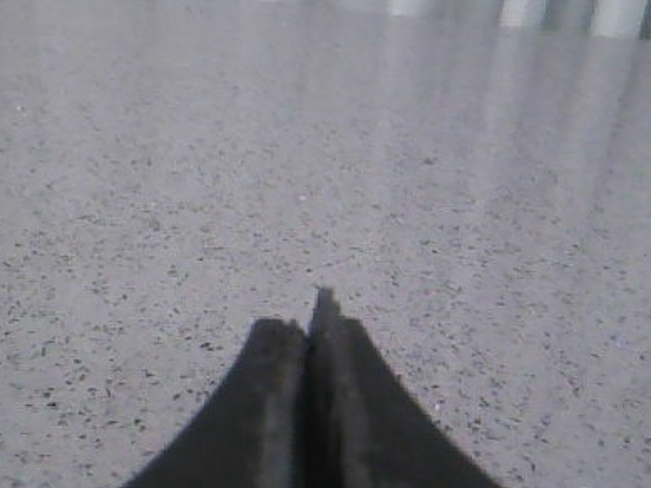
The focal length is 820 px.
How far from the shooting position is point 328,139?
1.414 feet

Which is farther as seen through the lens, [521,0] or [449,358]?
[521,0]

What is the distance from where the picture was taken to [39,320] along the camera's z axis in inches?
10.29

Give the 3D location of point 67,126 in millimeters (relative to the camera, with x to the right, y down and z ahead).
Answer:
(-128, -59, 405)

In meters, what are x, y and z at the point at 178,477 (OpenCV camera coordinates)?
(-0.014, 0.021, 0.077)

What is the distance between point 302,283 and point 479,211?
0.111 meters

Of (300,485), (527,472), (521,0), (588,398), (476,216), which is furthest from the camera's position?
(521,0)

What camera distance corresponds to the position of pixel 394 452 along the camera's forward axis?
8.4cm

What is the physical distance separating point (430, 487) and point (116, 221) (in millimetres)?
265

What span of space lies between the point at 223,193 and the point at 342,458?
0.918 feet

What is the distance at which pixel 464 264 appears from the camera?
12.89 inches

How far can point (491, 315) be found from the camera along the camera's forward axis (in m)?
0.297

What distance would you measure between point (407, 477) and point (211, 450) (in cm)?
1.9

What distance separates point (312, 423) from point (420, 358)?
16.6cm

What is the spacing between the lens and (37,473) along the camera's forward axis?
0.678ft

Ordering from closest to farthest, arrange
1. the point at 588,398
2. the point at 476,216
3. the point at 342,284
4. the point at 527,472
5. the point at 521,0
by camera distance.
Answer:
the point at 527,472 → the point at 588,398 → the point at 342,284 → the point at 476,216 → the point at 521,0

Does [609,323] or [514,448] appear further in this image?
[609,323]

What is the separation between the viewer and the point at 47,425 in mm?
221

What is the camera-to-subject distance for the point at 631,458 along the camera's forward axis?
240 mm

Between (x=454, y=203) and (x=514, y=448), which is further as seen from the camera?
(x=454, y=203)

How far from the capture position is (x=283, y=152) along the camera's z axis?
407 millimetres

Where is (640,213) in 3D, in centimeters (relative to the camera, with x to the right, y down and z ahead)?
(14.9, -1.5, 39.3)
